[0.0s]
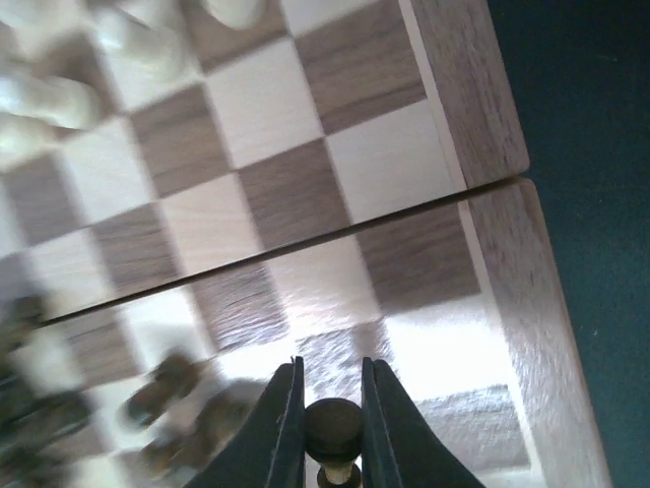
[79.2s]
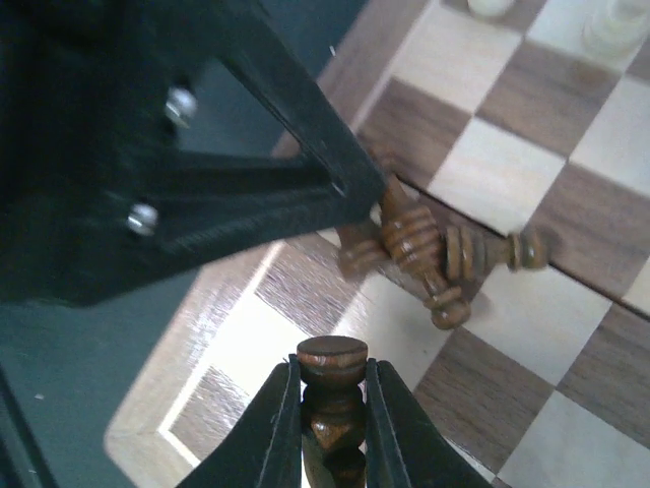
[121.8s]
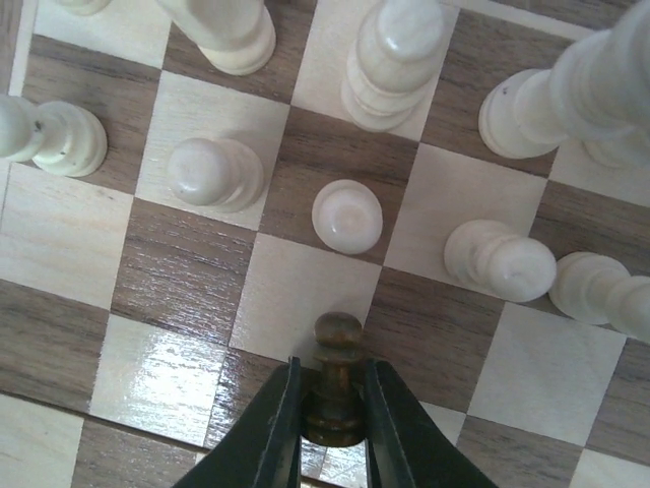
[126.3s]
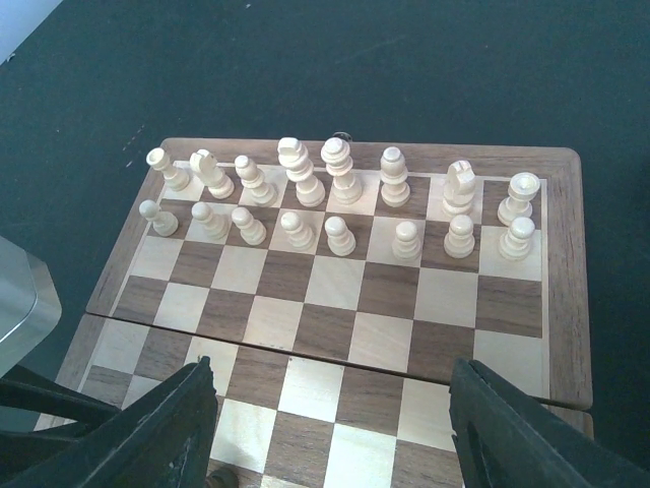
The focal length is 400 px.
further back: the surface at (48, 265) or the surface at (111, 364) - The surface at (48, 265).
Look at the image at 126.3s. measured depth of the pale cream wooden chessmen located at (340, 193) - 24 centimetres.
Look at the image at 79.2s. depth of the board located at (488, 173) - 12 centimetres.
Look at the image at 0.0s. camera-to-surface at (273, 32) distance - 11 centimetres.
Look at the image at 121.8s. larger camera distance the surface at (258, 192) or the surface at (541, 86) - The surface at (258, 192).
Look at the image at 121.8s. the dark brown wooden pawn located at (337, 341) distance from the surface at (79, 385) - 7 centimetres.
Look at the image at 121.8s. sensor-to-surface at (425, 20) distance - 5 centimetres.
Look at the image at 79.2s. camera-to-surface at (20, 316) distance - 20 centimetres.
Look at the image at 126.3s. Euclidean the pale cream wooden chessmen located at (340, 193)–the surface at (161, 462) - 19 centimetres.
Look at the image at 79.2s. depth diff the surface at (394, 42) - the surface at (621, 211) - 3 centimetres.
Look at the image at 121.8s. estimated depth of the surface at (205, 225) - 9 centimetres.
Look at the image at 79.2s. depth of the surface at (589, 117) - 12 centimetres.
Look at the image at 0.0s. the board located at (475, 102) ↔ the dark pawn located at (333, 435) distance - 9 centimetres.
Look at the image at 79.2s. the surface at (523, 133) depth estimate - 12 centimetres.
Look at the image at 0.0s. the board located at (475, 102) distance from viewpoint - 11 centimetres.
